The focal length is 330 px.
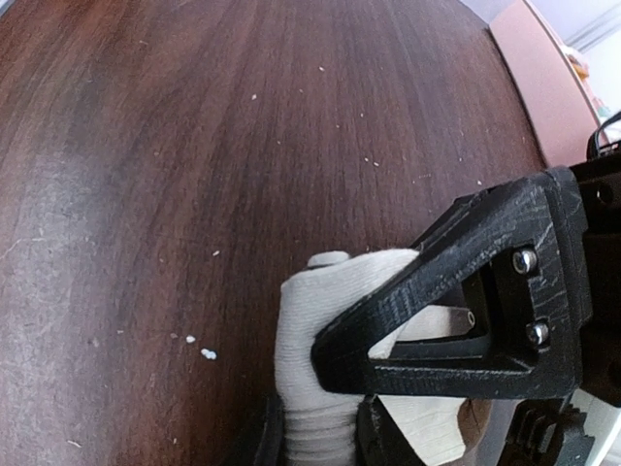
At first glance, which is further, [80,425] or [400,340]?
[400,340]

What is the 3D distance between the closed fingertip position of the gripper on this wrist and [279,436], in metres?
0.021

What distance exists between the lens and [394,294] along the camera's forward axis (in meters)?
0.080

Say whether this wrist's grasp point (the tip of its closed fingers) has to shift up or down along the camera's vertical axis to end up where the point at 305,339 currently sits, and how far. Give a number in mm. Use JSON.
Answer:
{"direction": "up", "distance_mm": 25}

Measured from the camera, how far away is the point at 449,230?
0.082 m

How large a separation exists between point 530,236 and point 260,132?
4.03 inches

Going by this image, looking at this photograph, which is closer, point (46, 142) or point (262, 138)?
point (46, 142)

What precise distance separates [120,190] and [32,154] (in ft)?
0.119

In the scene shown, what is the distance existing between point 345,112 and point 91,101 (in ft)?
0.375

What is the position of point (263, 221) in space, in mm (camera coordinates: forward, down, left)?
(115, -3, 18)

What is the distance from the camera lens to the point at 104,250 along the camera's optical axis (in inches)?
3.34

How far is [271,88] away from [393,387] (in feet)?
0.414

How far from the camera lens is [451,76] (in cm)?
23.9

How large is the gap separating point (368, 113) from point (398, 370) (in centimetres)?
12.9

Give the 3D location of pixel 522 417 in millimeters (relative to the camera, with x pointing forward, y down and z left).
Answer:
(99, 75, -83)

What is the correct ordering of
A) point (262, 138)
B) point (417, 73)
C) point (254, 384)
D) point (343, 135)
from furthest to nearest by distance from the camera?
point (417, 73)
point (343, 135)
point (262, 138)
point (254, 384)

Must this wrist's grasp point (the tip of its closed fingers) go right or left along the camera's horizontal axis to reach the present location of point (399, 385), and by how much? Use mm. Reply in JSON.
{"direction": "right", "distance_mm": 21}

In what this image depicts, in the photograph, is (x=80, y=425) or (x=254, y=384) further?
(x=254, y=384)

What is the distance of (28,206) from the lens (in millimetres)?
75

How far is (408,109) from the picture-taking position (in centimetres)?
18.4

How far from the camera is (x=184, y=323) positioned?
0.298 feet

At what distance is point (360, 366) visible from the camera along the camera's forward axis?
0.268ft

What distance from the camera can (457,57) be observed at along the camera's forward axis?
265mm

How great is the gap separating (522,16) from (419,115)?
1.158 feet

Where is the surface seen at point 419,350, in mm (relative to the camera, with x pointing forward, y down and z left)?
(93, 37, -32)

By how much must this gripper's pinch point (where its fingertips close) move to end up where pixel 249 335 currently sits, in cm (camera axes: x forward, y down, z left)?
(0.7, -2.1, 2.2)

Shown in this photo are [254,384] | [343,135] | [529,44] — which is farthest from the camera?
[529,44]
